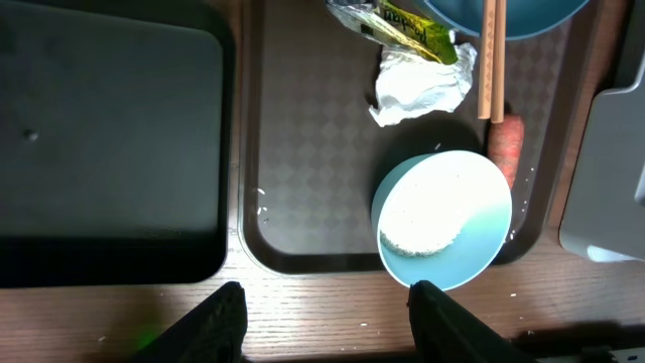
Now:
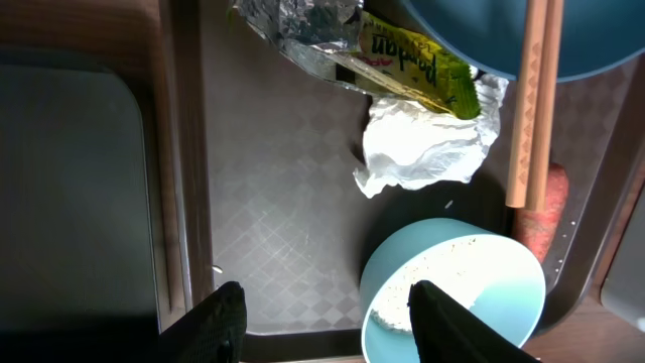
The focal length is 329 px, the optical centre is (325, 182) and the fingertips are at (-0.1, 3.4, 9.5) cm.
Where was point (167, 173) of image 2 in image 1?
[234, 112]
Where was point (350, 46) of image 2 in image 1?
[373, 8]
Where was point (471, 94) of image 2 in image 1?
[451, 50]
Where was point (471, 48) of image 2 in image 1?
[451, 17]
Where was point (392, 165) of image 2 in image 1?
[397, 104]
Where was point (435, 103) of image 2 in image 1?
[428, 51]
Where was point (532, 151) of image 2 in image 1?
[493, 80]
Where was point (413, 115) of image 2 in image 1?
[412, 64]
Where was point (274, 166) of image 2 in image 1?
[309, 107]
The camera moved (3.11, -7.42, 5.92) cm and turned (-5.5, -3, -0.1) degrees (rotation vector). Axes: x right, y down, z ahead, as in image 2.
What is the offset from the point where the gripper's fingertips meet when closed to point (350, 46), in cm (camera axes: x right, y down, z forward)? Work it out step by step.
In image 1: (373, 8)
Lens distortion: small
With the camera's turn undone = (373, 8) rotated by (5.5, 3, 0.1) degrees = (394, -37)
Disparity in y = -37 - 46 = -83 px
Pixels from centre = -37 - 182 = -219 px
Depth = (focal length · move down - pixels from centre · move ahead) / disparity = (329 · (-7.42) - (-219) · 5.92) / (-83) = (-2441.18 - (-1296.48)) / (-83) = -1144.7 / (-83) = 13.8 cm
Right of the camera = (x - centre x) · depth / focal length = (350 - 325) · 13.8 / 329 = 1.0 cm
Down from the camera = (y - centre y) · depth / focal length = (46 - 182) · 13.8 / 329 = -5.7 cm
Offset = (right, down, depth) - fingertips = (1.0, -5.7, 13.8) - (-0.1, 3.4, 9.5) = (1.1, -9.1, 4.3) cm
Between the fingers? no
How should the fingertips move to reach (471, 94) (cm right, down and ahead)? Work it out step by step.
In image 1: (451, 50)
Lens distortion: small
With the camera's turn undone = (451, 50) rotated by (5.5, 3, 0.1) degrees = (478, 8)
Disparity in y = 8 - 94 = -86 px
Pixels from centre = 8 - 182 = -174 px
Depth = (focal length · move down - pixels from centre · move ahead) / disparity = (329 · (-7.42) - (-174) · 5.92) / (-86) = (-2441.18 - (-1030.08)) / (-86) = -1411.1 / (-86) = 16.4 cm
Right of the camera = (x - centre x) · depth / focal length = (471 - 325) · 16.4 / 329 = 7.3 cm
Down from the camera = (y - centre y) · depth / focal length = (94 - 182) · 16.4 / 329 = -4.4 cm
Offset = (right, down, depth) - fingertips = (7.3, -4.4, 16.4) - (-0.1, 3.4, 9.5) = (7.4, -7.8, 6.9) cm
Between the fingers? no
